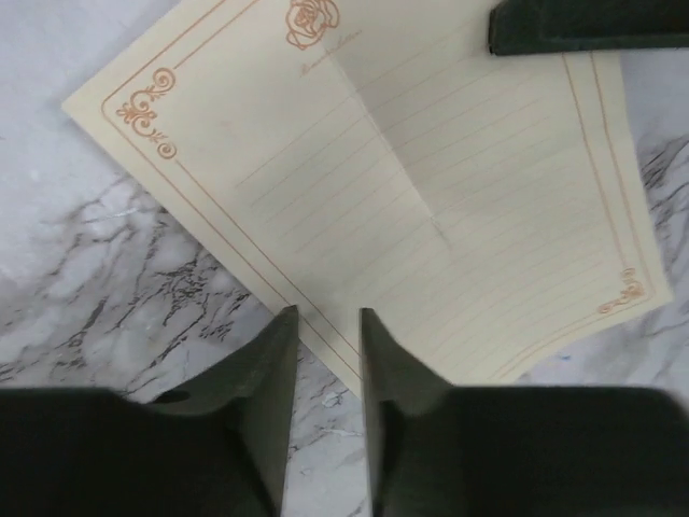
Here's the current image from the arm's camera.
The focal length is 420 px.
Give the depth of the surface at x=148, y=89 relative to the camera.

Looks like 13.8 centimeters.

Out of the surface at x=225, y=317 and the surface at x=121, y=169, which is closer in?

Going with the surface at x=121, y=169.

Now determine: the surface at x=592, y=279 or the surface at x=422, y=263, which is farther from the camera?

It's the surface at x=592, y=279.

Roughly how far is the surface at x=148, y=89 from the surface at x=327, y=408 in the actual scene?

14.2 centimeters

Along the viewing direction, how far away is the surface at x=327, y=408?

Maybe 18.5 centimeters.

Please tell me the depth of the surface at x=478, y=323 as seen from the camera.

The camera is 20.2 centimeters from the surface at x=478, y=323.

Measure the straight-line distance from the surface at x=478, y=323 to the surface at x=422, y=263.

Around 4.5 centimeters, point to point.

